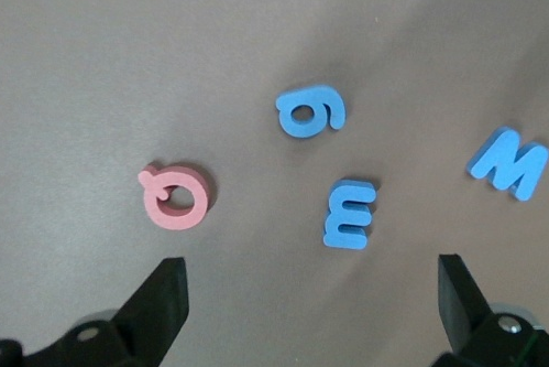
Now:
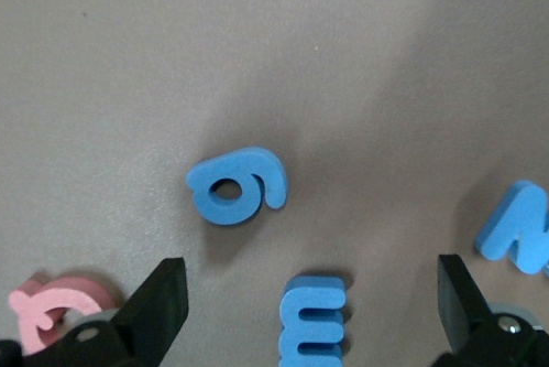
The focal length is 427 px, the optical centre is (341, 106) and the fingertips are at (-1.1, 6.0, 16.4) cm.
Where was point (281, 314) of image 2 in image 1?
[329, 203]
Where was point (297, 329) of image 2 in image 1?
[339, 214]
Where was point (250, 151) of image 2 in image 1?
[323, 87]
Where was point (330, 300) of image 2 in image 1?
[365, 196]
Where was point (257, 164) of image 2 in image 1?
[327, 97]
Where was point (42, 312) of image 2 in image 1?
[161, 187]
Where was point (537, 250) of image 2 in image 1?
[507, 174]
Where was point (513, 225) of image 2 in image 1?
[494, 156]
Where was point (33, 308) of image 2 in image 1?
[155, 183]
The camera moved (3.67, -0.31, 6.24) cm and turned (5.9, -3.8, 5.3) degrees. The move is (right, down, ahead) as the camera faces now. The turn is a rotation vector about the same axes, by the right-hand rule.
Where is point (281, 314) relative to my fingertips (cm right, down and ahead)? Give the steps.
Match in image 1: (329, 203)
Lens distortion: small
Without the rotation = (329, 203) rotated by (-5.9, 3.8, -5.3) degrees = (369, 250)
Disparity in x = 369 - 281 = 88 px
Pixels from centre = 369 - 341 = 28 px
Depth = (focal length × move right - pixels from centre × move ahead) / disparity = (427 × 3.67 - 28 × 6.24) / 88 = (1567.09 - 174.72) / 88 = 1392.37 / 88 = 15.8 cm
Right of the camera = (x - centre x) × depth / focal length = (281 - 341) × 15.8 / 427 = -2.2 cm
Down from the camera = (y - centre y) × depth / focal length = (314 - 106) × 15.8 / 427 = 7.7 cm
From the fingertips = (right, down, depth) - fingertips = (-2.2, 7.7, 15.8) - (-1.1, 6.0, 16.4) = (-1.1, 1.7, -0.6) cm
Between the fingers? maybe
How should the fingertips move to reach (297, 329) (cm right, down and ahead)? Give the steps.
Match in image 1: (339, 214)
Lens distortion: small
Without the rotation = (339, 214) rotated by (-5.9, 3.8, -5.3) degrees = (380, 261)
Disparity in x = 380 - 297 = 83 px
Pixels from centre = 380 - 341 = 39 px
Depth = (focal length × move right - pixels from centre × move ahead) / disparity = (427 × 3.67 - 39 × 6.24) / 83 = (1567.09 - 243.36) / 83 = 1323.73 / 83 = 15.9 cm
Right of the camera = (x - centre x) × depth / focal length = (297 - 341) × 15.9 / 427 = -1.6 cm
Down from the camera = (y - centre y) × depth / focal length = (329 - 106) × 15.9 / 427 = 8.3 cm
From the fingertips = (right, down, depth) - fingertips = (-1.6, 8.3, 15.9) - (-1.1, 6.0, 16.4) = (-0.5, 2.3, -0.5) cm
Between the fingers? no
